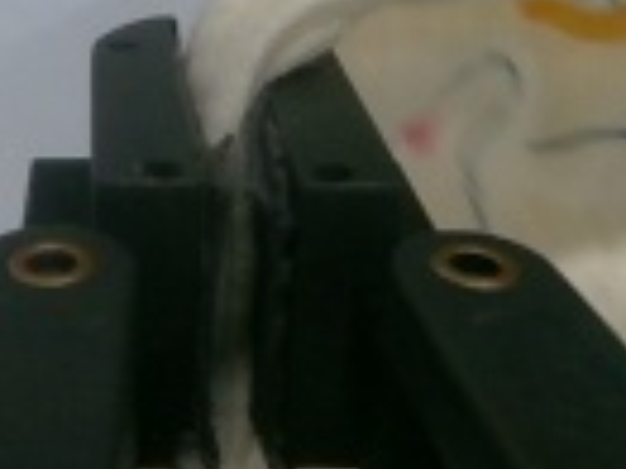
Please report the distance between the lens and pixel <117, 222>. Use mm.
Somewhere near 84 mm.
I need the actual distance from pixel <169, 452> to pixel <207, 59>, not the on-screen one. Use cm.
About 4.2 cm apart.
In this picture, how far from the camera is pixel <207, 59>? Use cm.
About 10.9 cm.
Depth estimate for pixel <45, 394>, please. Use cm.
Depth: 6.4 cm.
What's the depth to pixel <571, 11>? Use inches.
Looks like 6.9 in.
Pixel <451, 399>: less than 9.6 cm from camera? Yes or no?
yes
